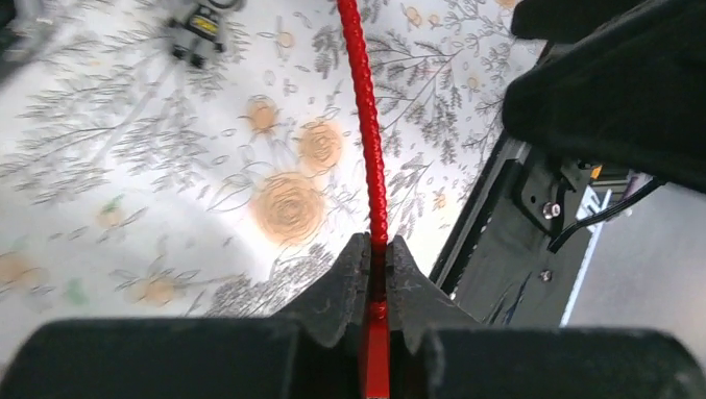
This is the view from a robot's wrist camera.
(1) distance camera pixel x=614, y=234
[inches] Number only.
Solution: 16.4
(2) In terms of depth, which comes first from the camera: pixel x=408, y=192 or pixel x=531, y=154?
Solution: pixel x=408, y=192
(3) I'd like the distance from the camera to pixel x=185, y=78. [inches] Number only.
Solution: 9.2
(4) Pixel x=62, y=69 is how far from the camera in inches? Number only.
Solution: 8.2
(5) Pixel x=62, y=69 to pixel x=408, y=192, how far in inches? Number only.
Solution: 7.8
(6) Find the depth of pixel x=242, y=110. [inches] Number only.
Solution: 9.7
